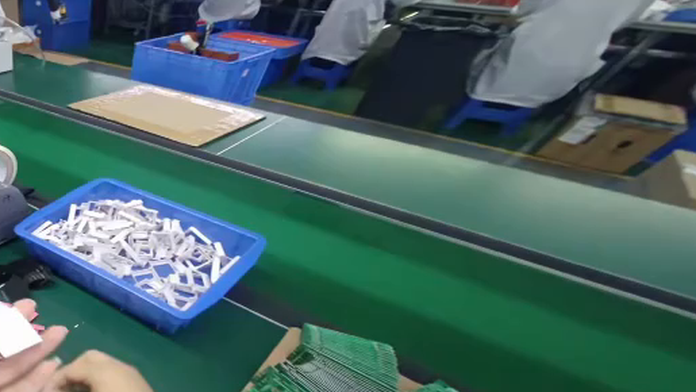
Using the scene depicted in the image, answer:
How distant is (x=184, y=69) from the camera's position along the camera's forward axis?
6.659ft

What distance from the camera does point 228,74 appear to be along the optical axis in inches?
79.26

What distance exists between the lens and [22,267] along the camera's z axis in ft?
1.341

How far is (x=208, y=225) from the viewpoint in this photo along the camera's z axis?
0.545 meters

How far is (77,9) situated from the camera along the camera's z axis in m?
3.440

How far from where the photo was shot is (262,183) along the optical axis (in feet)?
2.639

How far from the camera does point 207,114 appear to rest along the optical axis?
1001mm

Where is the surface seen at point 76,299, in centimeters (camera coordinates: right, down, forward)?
(-26.1, 15.5, 41.8)

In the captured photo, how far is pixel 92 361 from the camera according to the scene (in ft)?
0.983

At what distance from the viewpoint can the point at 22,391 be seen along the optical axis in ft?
0.561
